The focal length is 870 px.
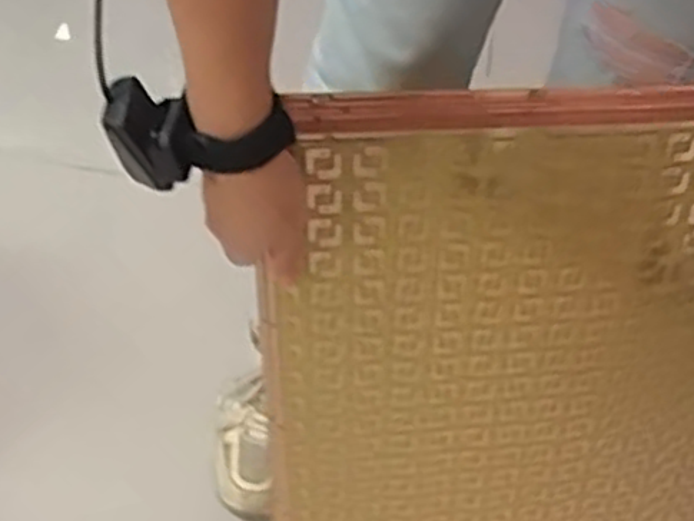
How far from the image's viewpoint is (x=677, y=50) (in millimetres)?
535

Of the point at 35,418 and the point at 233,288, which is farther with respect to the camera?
the point at 233,288

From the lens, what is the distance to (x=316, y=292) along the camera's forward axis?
589 mm

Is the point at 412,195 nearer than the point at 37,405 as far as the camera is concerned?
Yes

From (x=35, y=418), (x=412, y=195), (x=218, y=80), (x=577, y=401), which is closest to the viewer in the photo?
(x=218, y=80)

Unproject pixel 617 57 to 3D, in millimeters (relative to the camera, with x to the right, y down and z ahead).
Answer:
(175, -131, 553)

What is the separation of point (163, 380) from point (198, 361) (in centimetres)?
4.7

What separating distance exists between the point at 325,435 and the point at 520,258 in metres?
0.21

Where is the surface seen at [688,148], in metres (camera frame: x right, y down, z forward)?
(0.221, -0.073, 0.551)

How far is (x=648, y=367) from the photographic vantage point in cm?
66.2

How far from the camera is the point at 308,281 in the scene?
0.58 meters

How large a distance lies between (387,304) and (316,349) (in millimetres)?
62

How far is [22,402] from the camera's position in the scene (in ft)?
3.32

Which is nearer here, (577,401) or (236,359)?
(577,401)

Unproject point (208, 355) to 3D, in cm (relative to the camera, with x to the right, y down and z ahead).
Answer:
(-16.8, 11.6, 108.0)

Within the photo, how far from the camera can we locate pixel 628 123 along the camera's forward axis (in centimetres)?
54.3

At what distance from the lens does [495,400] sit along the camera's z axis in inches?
26.32

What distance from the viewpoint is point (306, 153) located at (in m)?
0.53

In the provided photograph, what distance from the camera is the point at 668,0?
1.734 ft

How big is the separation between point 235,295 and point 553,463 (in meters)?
0.52

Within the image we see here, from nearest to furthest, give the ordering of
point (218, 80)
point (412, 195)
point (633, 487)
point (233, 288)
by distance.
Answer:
point (218, 80), point (412, 195), point (633, 487), point (233, 288)

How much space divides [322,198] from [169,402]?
0.57 meters

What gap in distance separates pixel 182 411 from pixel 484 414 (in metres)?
0.48
